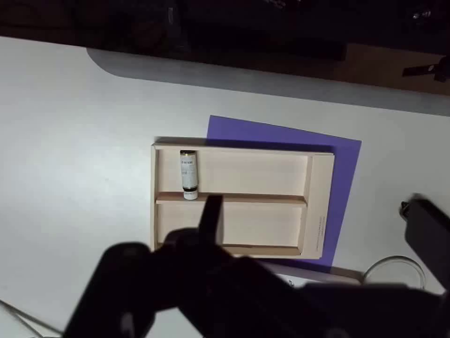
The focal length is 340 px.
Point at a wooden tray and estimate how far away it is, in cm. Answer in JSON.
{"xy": [273, 182], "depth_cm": 58.0}
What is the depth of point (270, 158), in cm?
56.9
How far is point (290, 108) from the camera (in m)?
0.557
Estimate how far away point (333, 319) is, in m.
0.073
